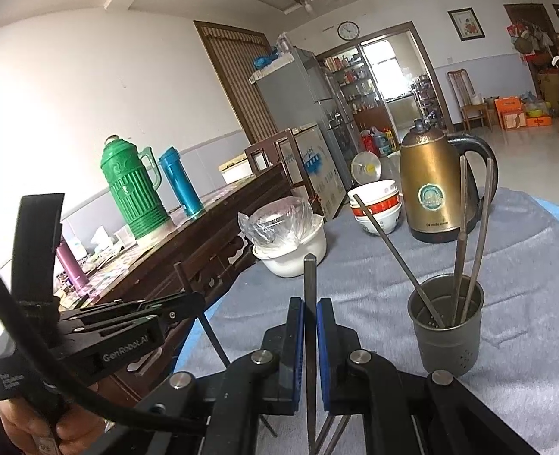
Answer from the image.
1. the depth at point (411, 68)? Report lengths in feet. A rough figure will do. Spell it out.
Twelve feet
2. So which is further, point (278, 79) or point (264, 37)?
Point (264, 37)
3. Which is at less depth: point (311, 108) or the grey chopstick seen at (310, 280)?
The grey chopstick seen at (310, 280)
